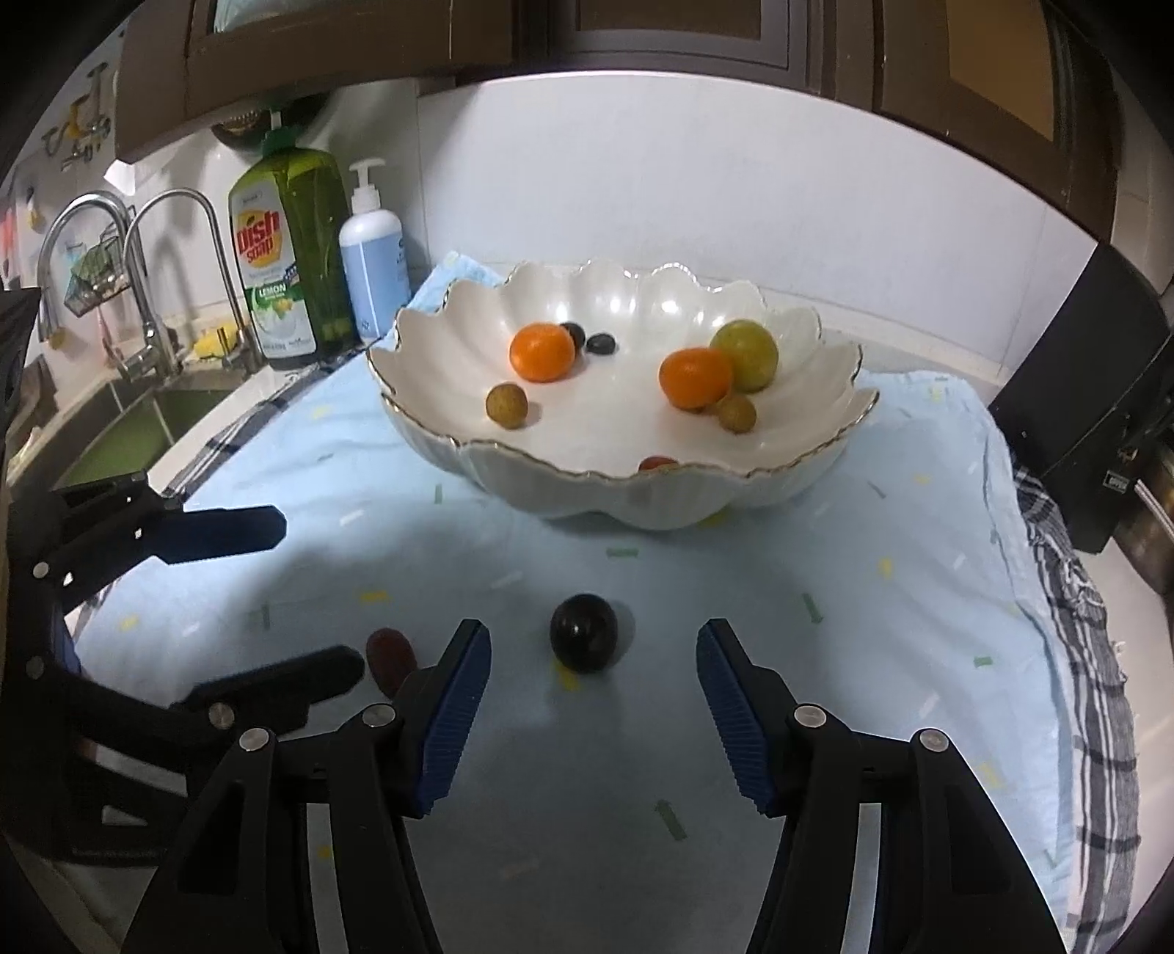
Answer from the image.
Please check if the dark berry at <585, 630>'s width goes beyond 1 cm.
Yes.
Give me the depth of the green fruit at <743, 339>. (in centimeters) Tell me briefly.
Roughly 26.8 cm from the viewpoint.
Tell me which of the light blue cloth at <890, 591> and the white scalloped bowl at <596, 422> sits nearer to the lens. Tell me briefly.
Looks like the light blue cloth.
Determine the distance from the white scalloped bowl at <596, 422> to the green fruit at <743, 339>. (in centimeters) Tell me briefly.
11.1 cm
